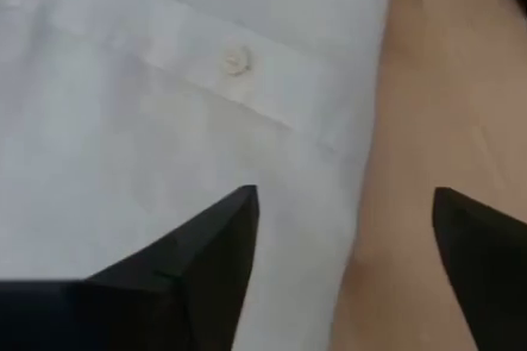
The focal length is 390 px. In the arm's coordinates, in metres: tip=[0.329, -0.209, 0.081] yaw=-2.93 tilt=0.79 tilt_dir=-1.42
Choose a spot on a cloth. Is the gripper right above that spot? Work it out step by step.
Cloth: pixel (45, 124)
Going straight down, the gripper lands at: (334, 248)
Gap right in the picture ~ -0.129 m
Gap up in the picture ~ 0.049 m
Picture right, in the arm's axes = (cos(yaw), sin(yaw)) = (cos(-2.93), sin(-2.93)) = (-0.978, -0.210)
Picture up, in the arm's axes = (-sin(yaw), cos(yaw)) = (0.210, -0.978)
Move = gap right * picture right + gap up * picture up = -0.129 * (-0.978, -0.210) + 0.049 * (0.210, -0.978) = (0.136, -0.021) m
Target = tip + move = (0.329, -0.209) + (0.136, -0.021) = (0.465, -0.230) m
Distance to move = sqrt(0.136**2 + (-0.021)**2) = 0.138 m
Lined up (within 0.02 m)? 0.138 >= 0.02, so no
